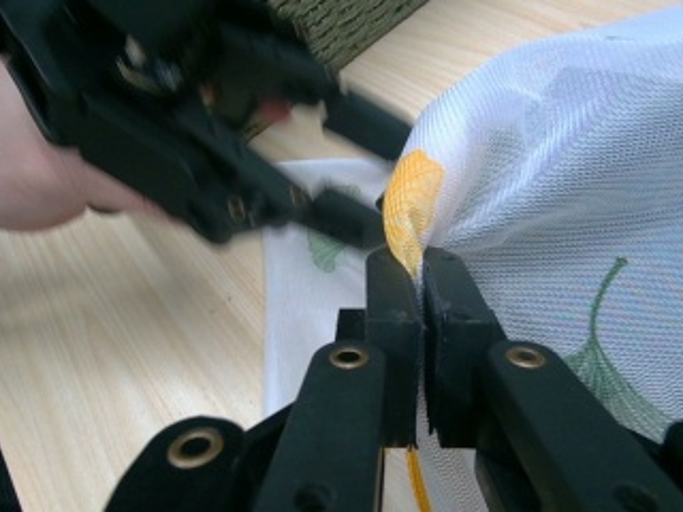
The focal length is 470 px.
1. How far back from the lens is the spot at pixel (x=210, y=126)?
14.9 centimetres.
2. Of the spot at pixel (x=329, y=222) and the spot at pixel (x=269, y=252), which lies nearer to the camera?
The spot at pixel (x=329, y=222).
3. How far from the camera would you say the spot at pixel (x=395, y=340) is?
7.9 centimetres.
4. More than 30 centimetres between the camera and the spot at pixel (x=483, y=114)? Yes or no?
No.
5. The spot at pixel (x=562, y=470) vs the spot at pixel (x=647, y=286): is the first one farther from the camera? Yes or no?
No.
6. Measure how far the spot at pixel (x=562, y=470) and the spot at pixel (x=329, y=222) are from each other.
13.0 centimetres.
